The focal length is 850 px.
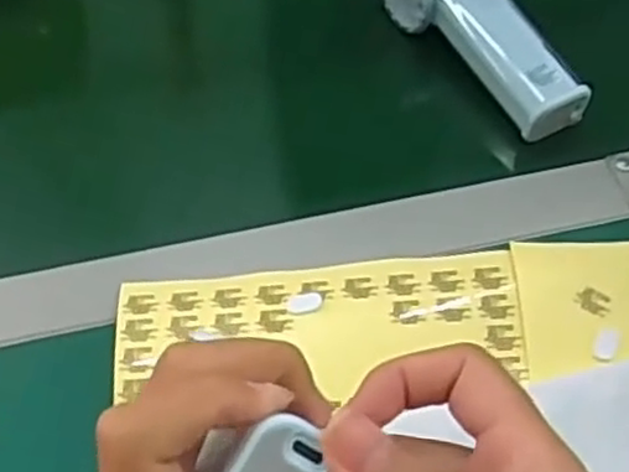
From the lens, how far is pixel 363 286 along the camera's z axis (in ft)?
1.407

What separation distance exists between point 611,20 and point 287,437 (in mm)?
708

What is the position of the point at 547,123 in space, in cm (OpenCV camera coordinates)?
(12.9, -6.1, 48.6)

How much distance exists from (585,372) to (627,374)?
0.72 inches

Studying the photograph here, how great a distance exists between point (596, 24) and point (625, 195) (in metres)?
0.410

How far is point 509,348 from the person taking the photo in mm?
410

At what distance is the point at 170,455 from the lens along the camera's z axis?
193 mm

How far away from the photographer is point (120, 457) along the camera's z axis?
0.619ft

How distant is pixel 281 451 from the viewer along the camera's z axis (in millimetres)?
205

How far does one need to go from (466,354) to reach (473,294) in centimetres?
19.0

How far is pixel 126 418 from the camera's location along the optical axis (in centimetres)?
19.2

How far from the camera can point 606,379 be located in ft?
1.266

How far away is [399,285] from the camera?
43.0 centimetres

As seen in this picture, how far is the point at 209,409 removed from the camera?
0.200 meters

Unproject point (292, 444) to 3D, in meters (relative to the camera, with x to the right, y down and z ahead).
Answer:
(-0.006, 0.052, 0.208)

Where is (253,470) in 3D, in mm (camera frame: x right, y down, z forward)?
(-15, 58, 203)
